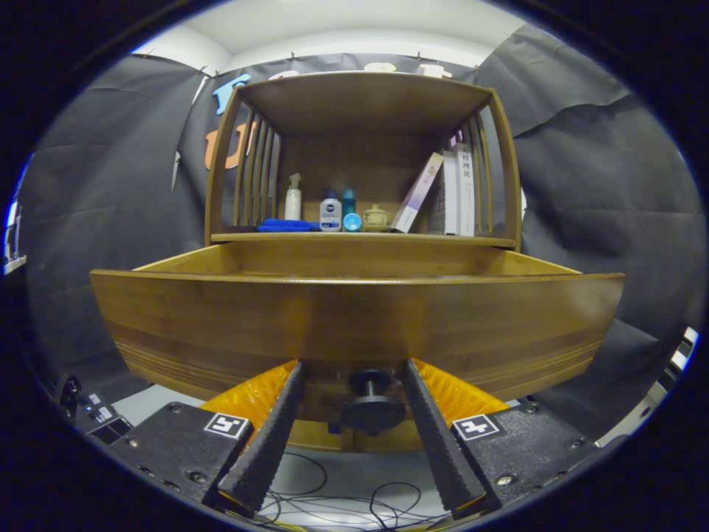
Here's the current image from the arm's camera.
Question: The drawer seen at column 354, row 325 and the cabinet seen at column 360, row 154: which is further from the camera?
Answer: The cabinet is deeper.

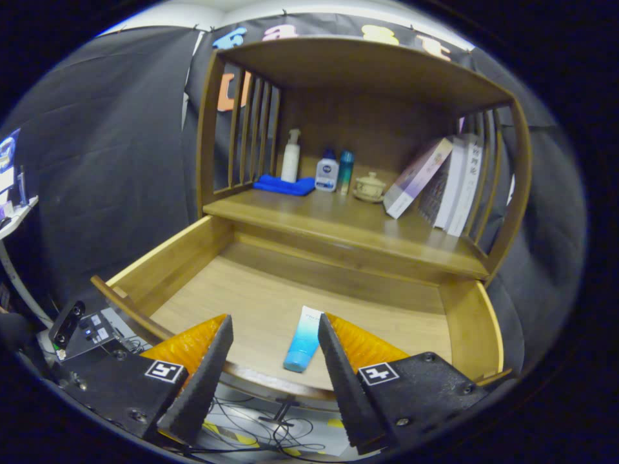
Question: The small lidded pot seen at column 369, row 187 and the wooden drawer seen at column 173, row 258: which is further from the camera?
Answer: The small lidded pot is deeper.

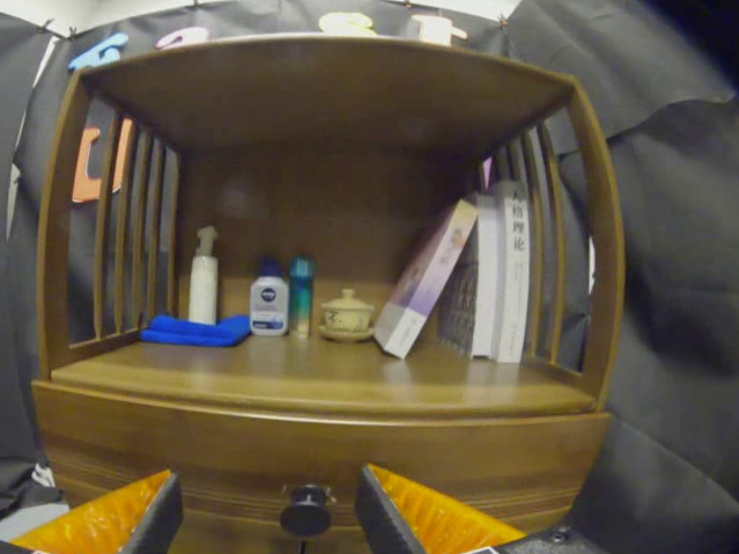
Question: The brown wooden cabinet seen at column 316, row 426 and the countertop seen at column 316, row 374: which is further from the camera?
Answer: The countertop is deeper.

